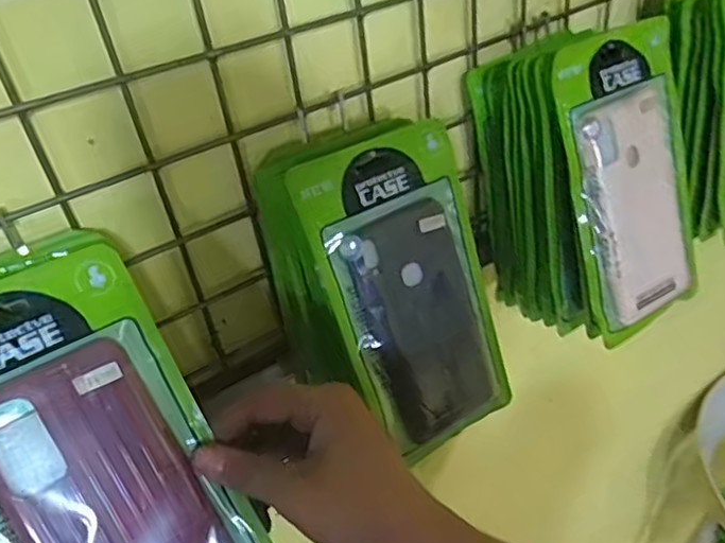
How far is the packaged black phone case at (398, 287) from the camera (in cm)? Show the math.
Opposite edges: (343, 130), (420, 459)
Real span ≈ 22.3 cm
Span in the image = √((420 - 343)² + (459 - 130)²) = 338 px
Focal length ≈ 650 px
Distance from the camera = focal length × real span / span in the image = 650 × 22.3 / 338 = 42.9 cm
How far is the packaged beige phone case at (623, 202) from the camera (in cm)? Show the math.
Opposite edges: (600, 32), (633, 334)
Real span ≈ 22.0 cm
Span in the image = √((633 - 600)² + (334 - 32)²) = 304 px
Distance from the camera = focal length × real span / span in the image = 650 × 22.0 / 304 = 47.0 cm
